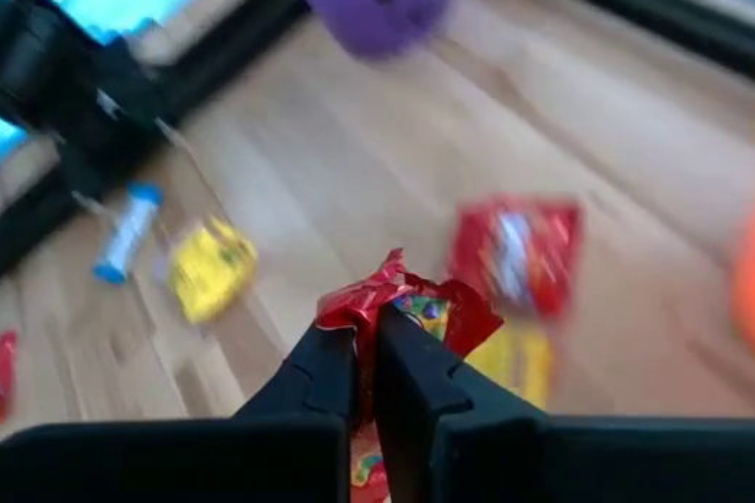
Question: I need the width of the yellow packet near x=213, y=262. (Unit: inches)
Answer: 2.7 inches

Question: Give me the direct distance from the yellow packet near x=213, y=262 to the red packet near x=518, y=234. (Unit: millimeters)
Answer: 218 millimeters

